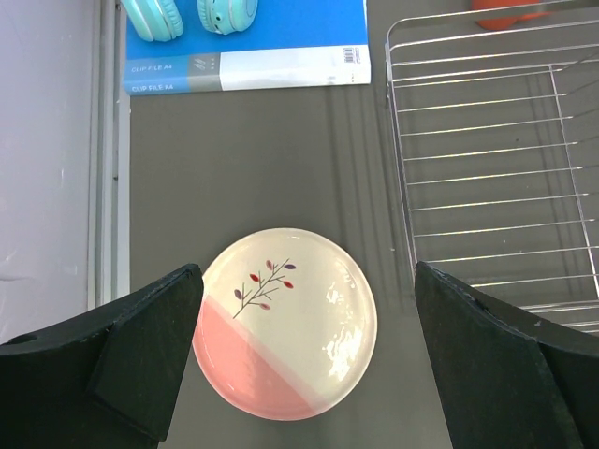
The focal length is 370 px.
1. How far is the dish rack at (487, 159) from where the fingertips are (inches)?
The gap is 14.9 in.
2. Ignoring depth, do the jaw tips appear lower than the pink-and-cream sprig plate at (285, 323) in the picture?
No.
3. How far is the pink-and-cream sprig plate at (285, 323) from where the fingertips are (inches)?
The gap is 11.1 in.
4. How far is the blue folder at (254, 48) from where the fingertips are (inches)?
The gap is 15.9 in.
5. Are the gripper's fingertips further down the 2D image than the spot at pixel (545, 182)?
Yes.
